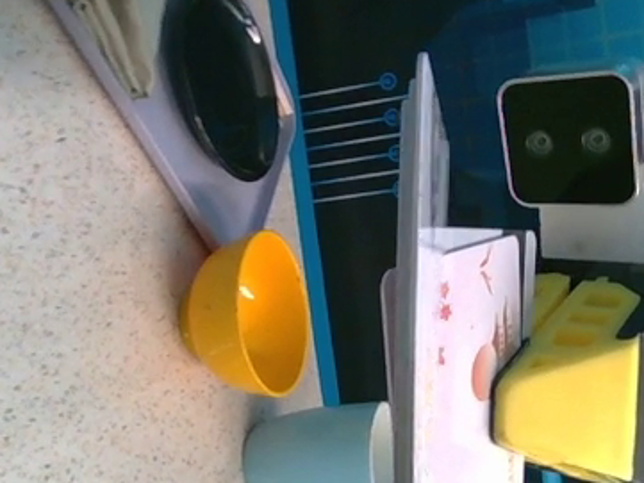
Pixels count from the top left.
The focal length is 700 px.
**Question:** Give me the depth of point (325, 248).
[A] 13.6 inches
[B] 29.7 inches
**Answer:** B

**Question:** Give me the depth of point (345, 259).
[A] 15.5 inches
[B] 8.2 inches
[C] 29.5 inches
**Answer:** C

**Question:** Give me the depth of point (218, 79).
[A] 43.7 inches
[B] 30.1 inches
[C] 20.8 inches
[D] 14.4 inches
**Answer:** C

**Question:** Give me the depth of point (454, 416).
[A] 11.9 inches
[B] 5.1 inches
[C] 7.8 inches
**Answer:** B

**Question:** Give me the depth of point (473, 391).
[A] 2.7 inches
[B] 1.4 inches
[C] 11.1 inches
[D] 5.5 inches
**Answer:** D

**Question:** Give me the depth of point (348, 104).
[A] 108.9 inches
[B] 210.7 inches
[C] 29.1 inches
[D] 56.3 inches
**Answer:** C

